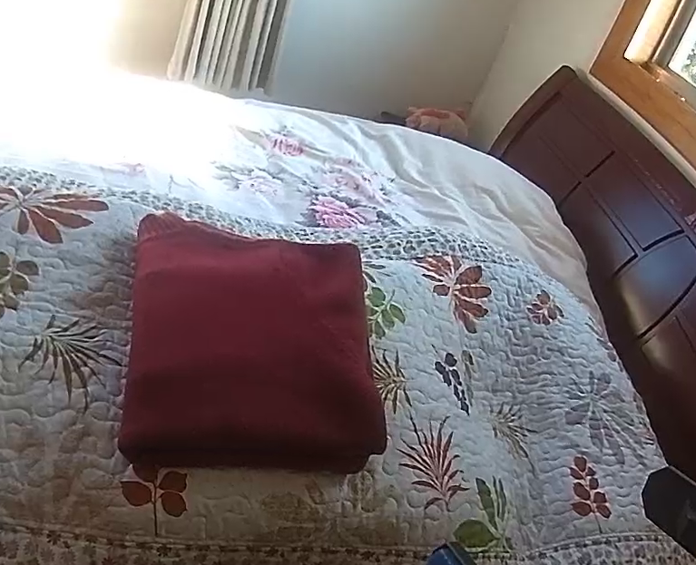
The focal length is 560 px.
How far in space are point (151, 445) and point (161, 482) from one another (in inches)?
1.40

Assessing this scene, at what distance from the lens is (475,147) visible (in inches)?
93.45

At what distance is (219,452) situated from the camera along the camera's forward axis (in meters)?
0.444

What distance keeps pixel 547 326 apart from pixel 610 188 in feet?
2.860

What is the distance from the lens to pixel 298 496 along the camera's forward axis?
46.5 cm

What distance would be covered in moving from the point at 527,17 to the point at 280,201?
1665 mm

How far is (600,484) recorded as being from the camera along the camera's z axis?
689 mm

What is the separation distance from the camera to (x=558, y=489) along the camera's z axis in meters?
0.689

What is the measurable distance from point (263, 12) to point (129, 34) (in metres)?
0.505

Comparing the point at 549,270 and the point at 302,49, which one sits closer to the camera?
the point at 549,270

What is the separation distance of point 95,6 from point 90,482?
1.950 meters

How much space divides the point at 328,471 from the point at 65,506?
0.776 ft

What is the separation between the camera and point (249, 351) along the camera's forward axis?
0.482 metres

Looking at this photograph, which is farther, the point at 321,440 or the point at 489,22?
the point at 489,22

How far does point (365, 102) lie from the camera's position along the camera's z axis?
7.690ft

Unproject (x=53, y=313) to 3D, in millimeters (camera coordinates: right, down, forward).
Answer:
(-289, 24, 497)

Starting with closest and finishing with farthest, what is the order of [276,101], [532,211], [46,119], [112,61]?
1. [46,119]
2. [532,211]
3. [112,61]
4. [276,101]

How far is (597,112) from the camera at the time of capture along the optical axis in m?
1.652

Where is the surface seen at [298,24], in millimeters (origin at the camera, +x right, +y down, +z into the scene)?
(-133, -1017, 2033)

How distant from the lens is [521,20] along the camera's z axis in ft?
7.170

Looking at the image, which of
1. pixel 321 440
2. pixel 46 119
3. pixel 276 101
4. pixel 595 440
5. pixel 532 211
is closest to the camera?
pixel 321 440

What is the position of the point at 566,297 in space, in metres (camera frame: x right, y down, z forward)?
(0.410, 0.011, 0.986)

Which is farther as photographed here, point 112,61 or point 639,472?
point 112,61
